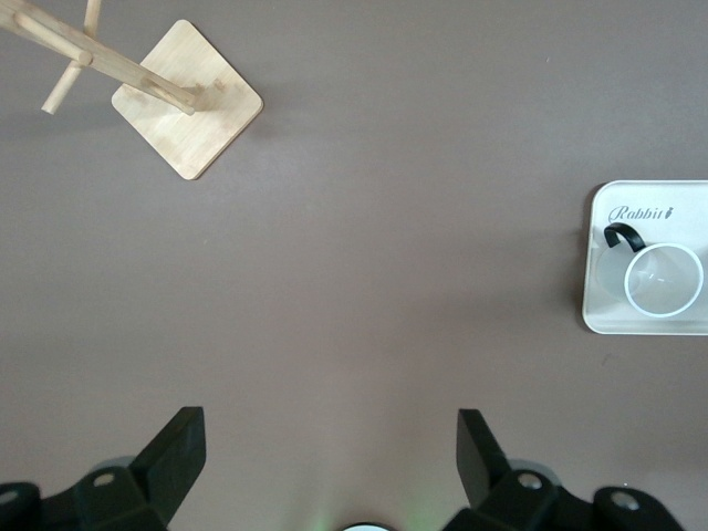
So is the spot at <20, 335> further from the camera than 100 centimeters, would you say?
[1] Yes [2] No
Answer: 2
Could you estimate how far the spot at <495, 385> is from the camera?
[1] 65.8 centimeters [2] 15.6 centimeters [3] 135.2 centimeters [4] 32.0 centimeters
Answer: 1
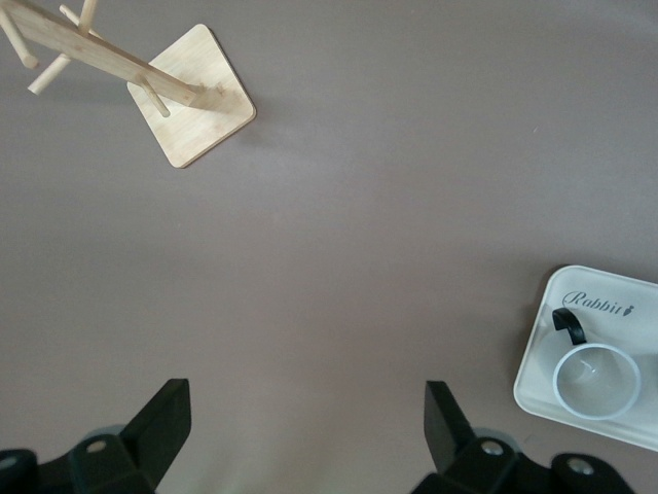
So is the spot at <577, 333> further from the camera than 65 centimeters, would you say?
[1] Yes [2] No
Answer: 2
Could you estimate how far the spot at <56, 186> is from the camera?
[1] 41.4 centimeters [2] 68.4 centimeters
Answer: 2
